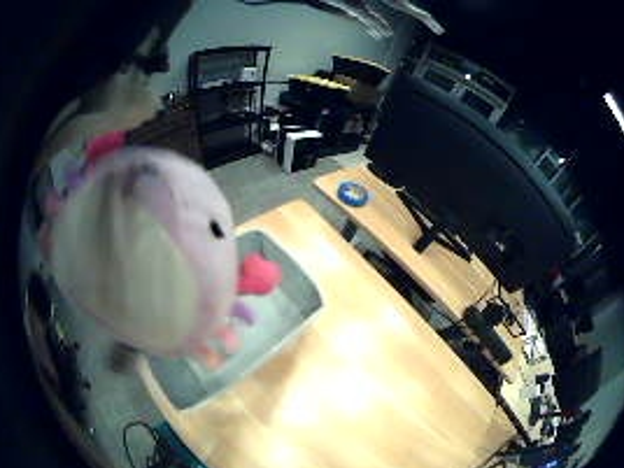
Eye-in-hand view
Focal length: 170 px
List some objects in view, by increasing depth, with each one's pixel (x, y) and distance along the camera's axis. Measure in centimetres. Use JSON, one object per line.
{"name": "gray plastic bin", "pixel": [294, 303], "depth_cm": 43.3}
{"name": "wooden desk", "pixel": [455, 282], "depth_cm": 56.3}
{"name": "blue round object", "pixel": [355, 194], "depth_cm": 64.8}
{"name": "black metal shelf", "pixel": [224, 122], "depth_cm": 143.0}
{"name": "black metal shelf", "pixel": [215, 157], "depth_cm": 172.8}

